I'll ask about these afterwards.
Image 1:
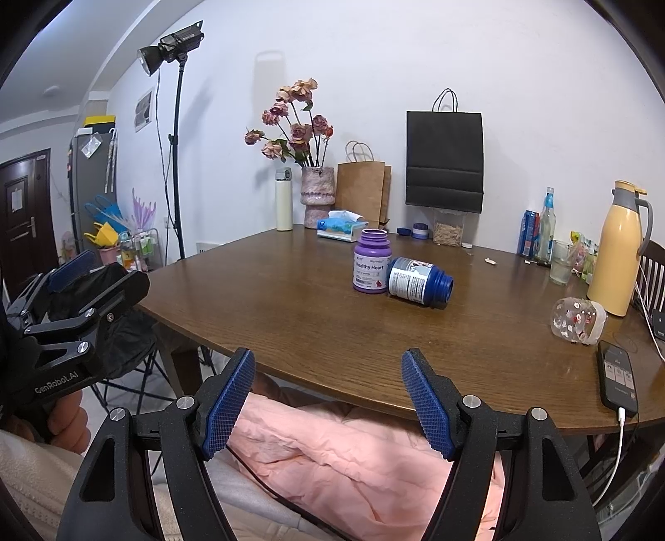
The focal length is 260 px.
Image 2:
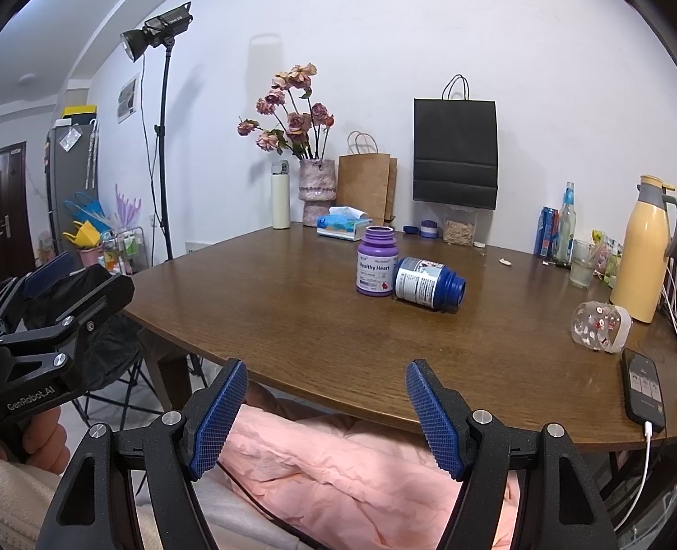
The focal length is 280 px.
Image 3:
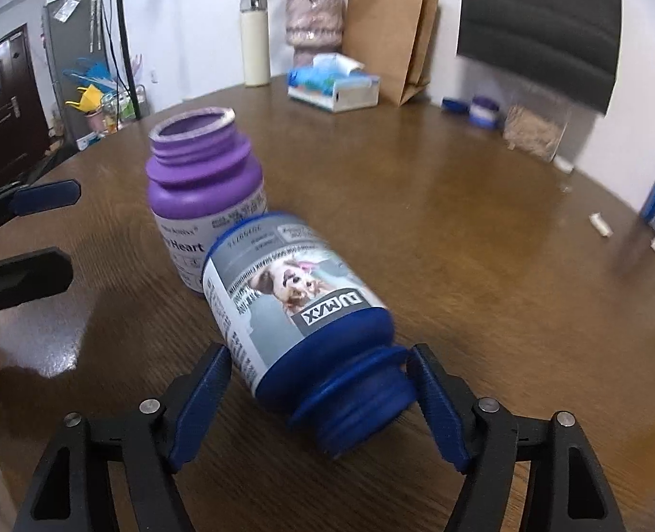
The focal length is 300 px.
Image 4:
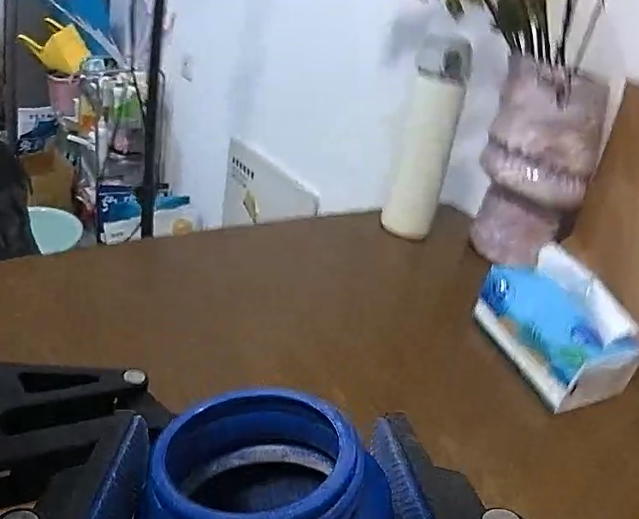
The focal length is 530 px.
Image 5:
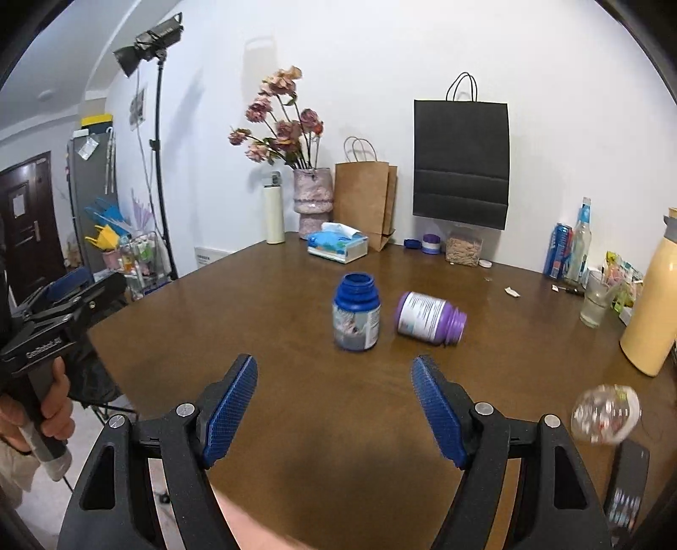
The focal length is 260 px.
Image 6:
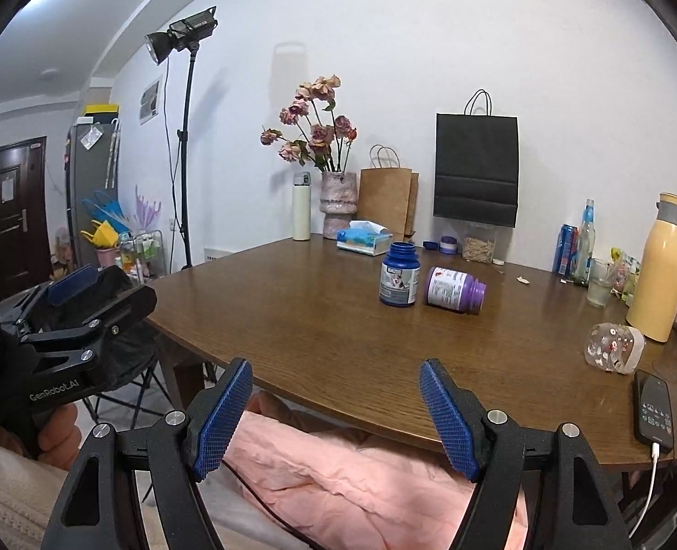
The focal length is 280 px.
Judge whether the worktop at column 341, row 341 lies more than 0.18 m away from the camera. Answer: Yes.
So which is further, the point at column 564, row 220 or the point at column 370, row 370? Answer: The point at column 564, row 220 lies farther out.
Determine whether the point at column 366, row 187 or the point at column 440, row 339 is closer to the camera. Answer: I'd say the point at column 440, row 339.
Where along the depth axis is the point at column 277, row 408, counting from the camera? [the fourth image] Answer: Maybe 0.116 m.
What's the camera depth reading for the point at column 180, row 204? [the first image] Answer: About 1.426 m.
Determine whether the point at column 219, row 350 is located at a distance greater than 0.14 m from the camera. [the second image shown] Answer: Yes.
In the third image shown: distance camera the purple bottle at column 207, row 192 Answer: Estimated at 0.124 m.
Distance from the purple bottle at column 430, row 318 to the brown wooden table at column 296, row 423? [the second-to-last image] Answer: Looks like 0.218 m.
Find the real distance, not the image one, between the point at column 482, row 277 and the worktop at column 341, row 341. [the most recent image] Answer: Around 0.466 m, point to point.
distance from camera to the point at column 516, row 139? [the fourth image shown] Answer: It's about 0.533 m away.
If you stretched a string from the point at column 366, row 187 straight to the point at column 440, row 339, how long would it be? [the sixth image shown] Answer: ~0.713 m
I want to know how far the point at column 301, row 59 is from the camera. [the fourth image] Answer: 1.062 m.
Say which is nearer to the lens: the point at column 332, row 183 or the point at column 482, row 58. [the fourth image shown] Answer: The point at column 482, row 58 is closer.
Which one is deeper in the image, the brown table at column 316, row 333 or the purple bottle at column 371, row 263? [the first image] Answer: The purple bottle lies farther out.
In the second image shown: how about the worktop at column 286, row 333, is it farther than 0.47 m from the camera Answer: No.
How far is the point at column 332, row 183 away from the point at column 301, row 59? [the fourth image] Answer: Just about 0.280 m.
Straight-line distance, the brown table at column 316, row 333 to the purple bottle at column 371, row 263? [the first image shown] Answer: roughly 0.154 m
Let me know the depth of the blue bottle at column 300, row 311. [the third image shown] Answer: The blue bottle at column 300, row 311 sits about 0.098 m away.
